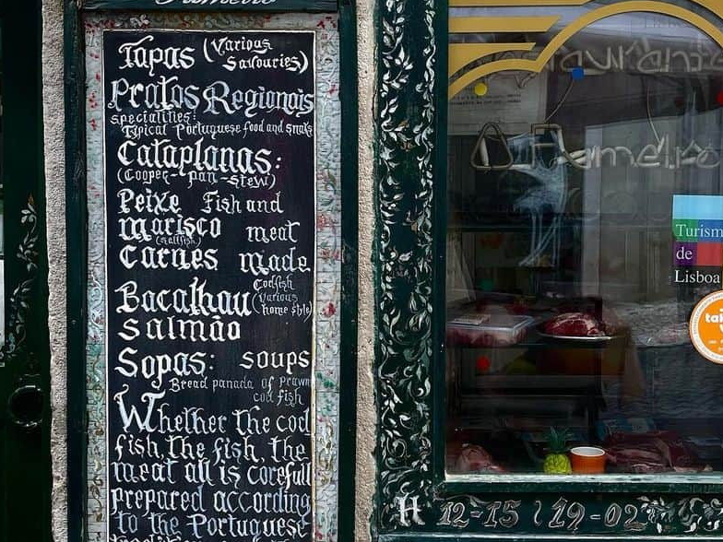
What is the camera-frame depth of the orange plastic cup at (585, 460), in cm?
306.1
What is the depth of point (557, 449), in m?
3.074
